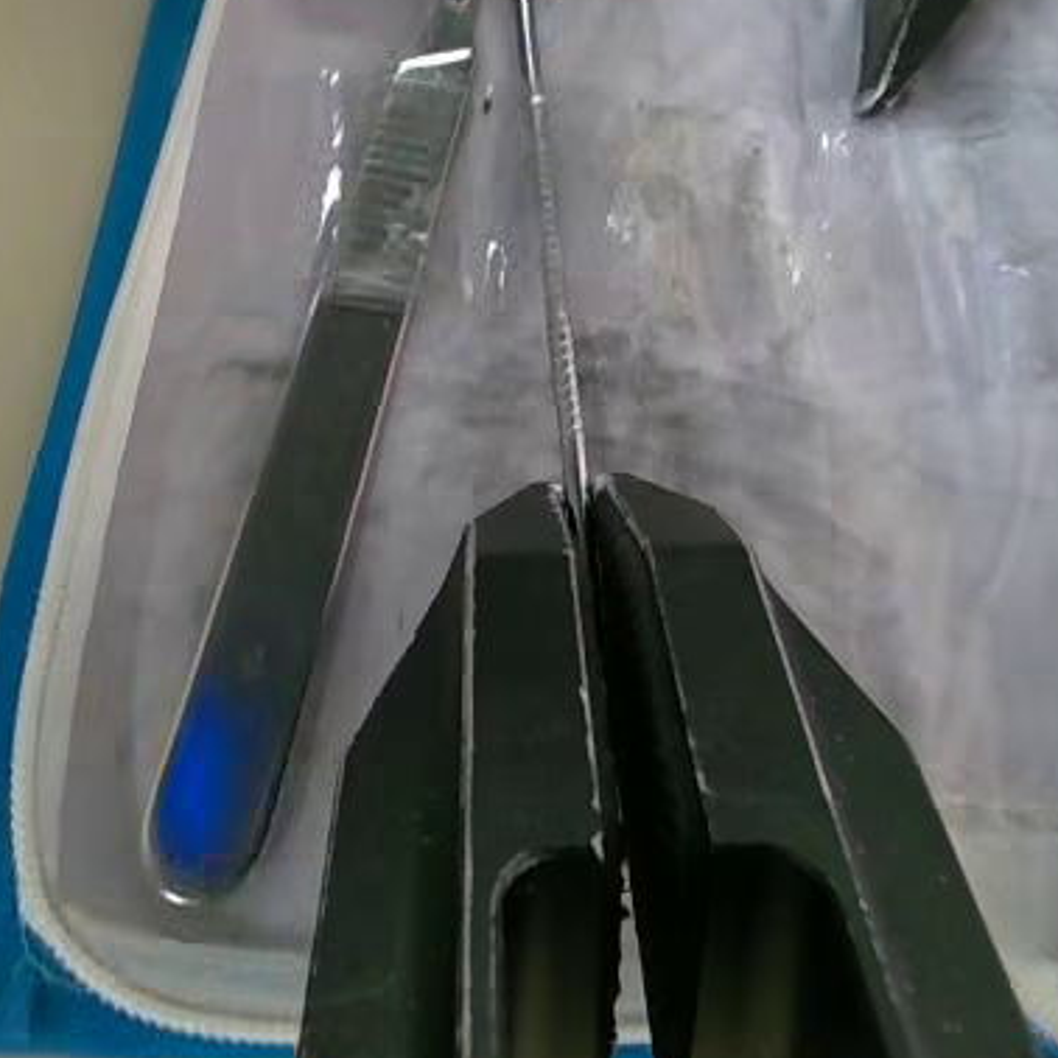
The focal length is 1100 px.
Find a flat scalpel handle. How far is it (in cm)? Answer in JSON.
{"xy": [320, 424], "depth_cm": 11.6}
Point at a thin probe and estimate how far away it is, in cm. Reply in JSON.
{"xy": [549, 225], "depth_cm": 13.0}
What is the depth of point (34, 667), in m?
0.104
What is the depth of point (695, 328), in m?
0.128
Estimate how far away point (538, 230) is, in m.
0.130
